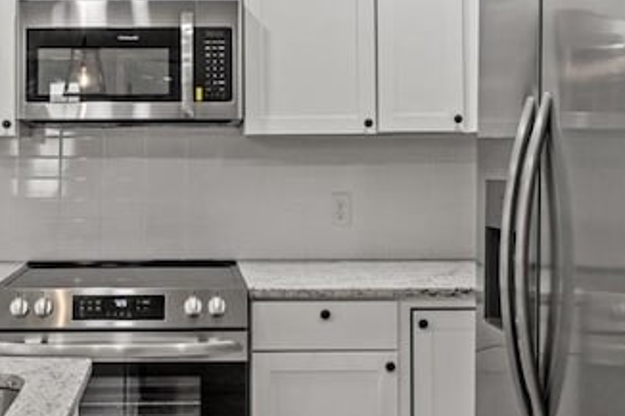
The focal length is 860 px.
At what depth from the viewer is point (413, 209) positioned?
3.53m

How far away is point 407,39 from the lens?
317cm

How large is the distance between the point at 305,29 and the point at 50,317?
4.42 feet

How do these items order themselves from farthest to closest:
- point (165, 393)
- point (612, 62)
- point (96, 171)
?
point (96, 171)
point (165, 393)
point (612, 62)

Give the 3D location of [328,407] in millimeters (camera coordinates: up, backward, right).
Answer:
(-639, -2837, 47)

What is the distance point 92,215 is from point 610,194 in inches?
93.0

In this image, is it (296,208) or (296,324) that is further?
(296,208)

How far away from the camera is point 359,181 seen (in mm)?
3500

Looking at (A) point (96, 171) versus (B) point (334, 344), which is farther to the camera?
(A) point (96, 171)

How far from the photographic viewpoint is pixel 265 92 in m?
3.11

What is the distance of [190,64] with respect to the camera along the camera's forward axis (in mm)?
2945

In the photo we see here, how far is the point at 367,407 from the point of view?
2.86 m

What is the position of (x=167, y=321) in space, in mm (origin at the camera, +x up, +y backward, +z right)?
(-358, -2717, -459)

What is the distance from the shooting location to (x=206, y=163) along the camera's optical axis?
340cm

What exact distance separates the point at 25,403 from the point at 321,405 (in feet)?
5.26

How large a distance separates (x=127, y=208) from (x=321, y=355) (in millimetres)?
1048

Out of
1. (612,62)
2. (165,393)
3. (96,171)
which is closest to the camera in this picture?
(612,62)

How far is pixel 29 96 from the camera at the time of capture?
2897mm

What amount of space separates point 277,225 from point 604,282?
6.98 ft

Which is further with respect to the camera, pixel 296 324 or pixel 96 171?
pixel 96 171

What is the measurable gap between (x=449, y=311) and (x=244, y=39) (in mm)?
1173

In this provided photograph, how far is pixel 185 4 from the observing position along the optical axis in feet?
9.64

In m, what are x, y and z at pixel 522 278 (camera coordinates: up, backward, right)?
(-0.13, -1.65, 0.38)
